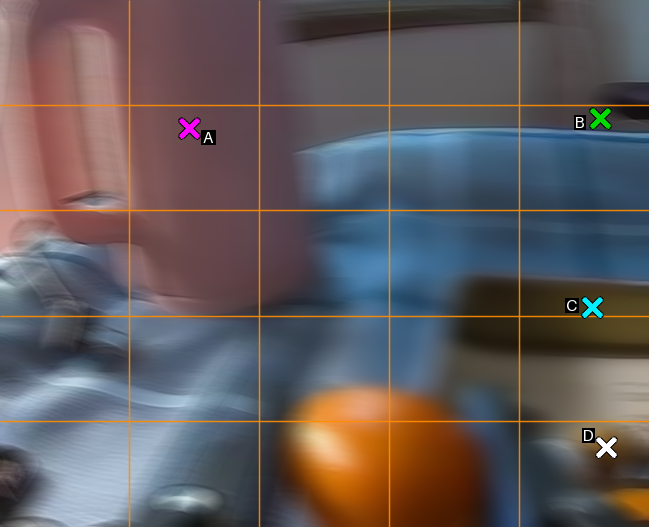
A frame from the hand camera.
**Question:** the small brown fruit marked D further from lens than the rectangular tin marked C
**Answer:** no

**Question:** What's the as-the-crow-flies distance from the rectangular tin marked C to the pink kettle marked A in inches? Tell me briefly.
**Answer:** Around 9.3 inches, point to point.

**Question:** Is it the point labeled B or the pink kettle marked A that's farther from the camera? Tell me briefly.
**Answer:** That would be the point labeled B.

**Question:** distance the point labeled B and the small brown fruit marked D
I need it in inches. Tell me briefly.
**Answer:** Around 102.4 inches.

